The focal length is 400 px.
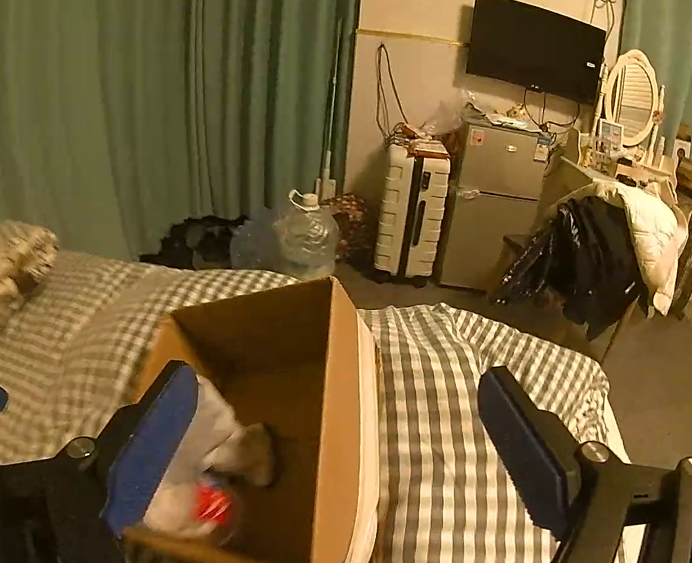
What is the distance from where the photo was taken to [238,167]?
2137mm

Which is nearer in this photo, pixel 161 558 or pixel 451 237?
pixel 161 558

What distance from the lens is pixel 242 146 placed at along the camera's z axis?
2072 millimetres

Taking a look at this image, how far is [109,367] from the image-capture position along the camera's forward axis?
36.5 centimetres

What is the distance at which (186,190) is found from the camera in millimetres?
2128

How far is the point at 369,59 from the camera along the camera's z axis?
1.750 meters

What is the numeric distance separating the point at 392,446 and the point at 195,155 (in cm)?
213.2

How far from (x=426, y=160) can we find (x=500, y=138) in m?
0.348

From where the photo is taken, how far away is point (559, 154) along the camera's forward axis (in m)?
1.740

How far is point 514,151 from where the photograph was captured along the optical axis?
153.7 cm

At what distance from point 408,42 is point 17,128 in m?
1.719

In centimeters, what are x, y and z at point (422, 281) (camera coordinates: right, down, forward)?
(36.3, 0.3, 185.9)

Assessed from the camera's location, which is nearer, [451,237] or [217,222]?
[451,237]

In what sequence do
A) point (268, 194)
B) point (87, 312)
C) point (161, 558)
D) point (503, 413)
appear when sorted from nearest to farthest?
1. point (503, 413)
2. point (161, 558)
3. point (87, 312)
4. point (268, 194)

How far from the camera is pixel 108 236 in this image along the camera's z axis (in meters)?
1.424

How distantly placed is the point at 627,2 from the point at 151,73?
248.8 cm

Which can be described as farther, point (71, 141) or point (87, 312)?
point (71, 141)

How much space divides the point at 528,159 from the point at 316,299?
157.7 cm

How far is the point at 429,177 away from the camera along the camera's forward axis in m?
1.580

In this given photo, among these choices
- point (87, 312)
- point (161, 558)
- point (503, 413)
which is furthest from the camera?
point (87, 312)

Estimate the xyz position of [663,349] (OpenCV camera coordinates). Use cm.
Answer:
(160.8, 37.4, 152.0)

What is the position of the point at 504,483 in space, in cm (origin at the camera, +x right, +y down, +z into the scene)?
(12.8, 16.6, 27.6)

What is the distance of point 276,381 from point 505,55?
6.160 ft
